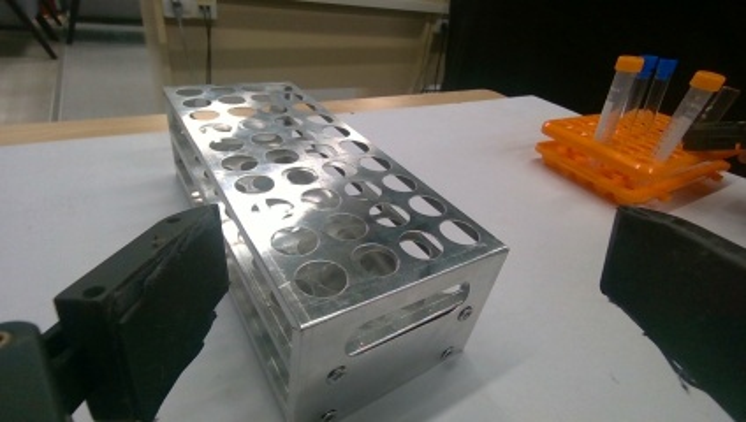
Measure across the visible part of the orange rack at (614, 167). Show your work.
Physical size ≈ 20.8 cm
Opposite edges: (544, 159), (724, 159)
Size in the image = 724 - 544 = 180 px
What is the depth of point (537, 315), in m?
0.24
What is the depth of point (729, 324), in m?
0.07
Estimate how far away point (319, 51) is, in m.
1.66
